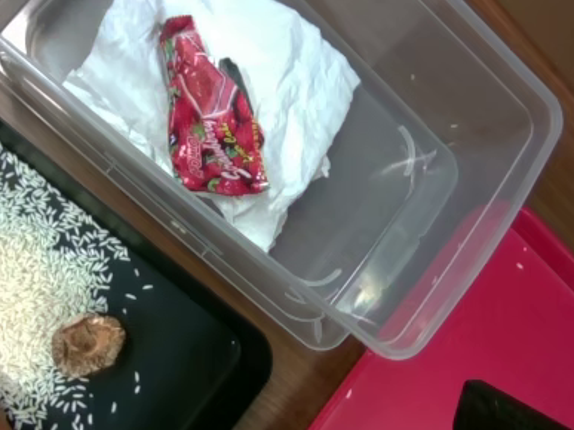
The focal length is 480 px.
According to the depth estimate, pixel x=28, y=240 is 29 centimetres from the camera.
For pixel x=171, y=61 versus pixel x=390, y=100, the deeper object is pixel x=390, y=100.
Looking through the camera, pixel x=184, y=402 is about 32 centimetres away.
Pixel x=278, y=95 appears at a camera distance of 32 centimetres.
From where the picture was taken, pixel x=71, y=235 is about 30 centimetres away.
